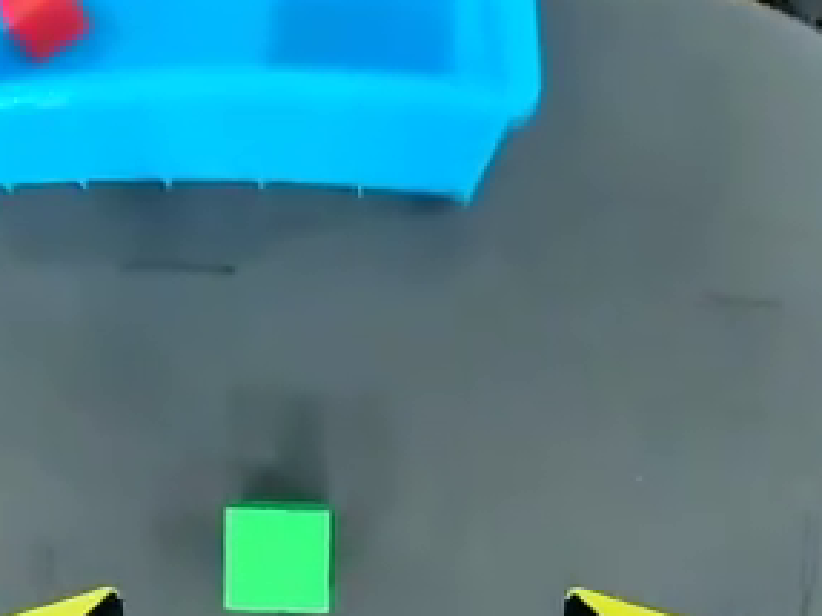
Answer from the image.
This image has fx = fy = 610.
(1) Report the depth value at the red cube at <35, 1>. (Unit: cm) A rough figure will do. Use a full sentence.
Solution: In this image, the depth of the red cube at <35, 1> is roughly 17 centimeters.
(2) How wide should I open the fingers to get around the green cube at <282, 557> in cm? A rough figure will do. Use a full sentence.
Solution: Side to side, the width of the green cube at <282, 557> is about 3 centimeters.
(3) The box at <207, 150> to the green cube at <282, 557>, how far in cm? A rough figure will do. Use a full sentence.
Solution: Taking depth into account, the box at <207, 150> and the green cube at <282, 557> are 12 centimeters apart.
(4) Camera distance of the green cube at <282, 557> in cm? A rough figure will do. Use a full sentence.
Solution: Measured from the camera, the green cube at <282, 557> is 16 centimeters away.
